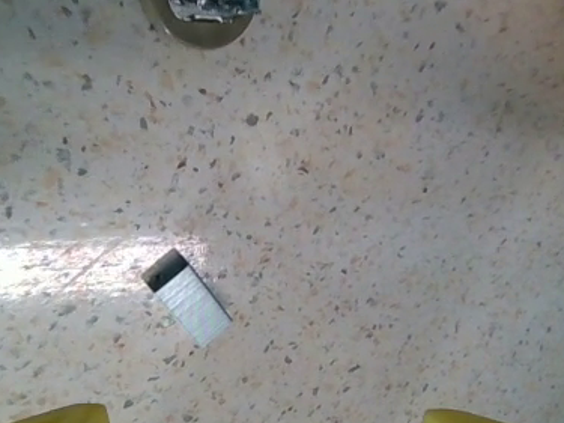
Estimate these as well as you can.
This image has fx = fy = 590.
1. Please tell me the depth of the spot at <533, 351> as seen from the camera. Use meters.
It's about 0.292 metres away.
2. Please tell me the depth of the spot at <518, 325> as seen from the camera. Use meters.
It's about 0.276 metres away.
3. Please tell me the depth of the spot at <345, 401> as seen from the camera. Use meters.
It's about 0.227 metres away.
